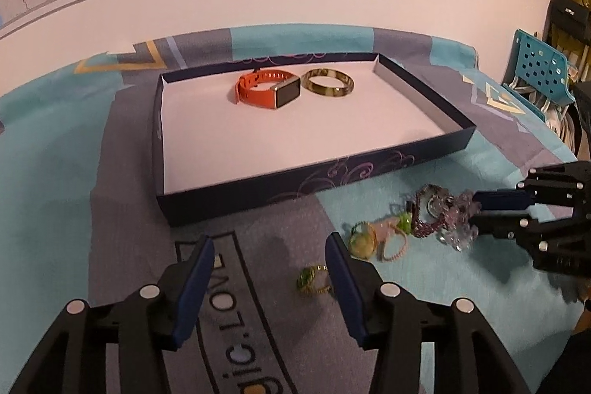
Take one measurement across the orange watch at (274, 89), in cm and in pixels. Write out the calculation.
Physical span ≈ 6.8 cm
Opposite edges: (235, 89), (300, 89)
Span in the image = 300 − 235 = 65 px
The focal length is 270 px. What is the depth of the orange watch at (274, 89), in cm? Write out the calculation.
Distance from the camera = focal length × physical span ÷ span in the image = 270 × 6.8 ÷ 65 = 28.2 cm
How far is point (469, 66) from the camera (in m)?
0.490
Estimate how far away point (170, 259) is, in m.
0.148
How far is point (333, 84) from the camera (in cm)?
30.9
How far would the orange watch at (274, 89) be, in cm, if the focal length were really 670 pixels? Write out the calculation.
Distance from the camera = focal length × physical span ÷ span in the image = 670 × 6.8 ÷ 65 = 70.1 cm
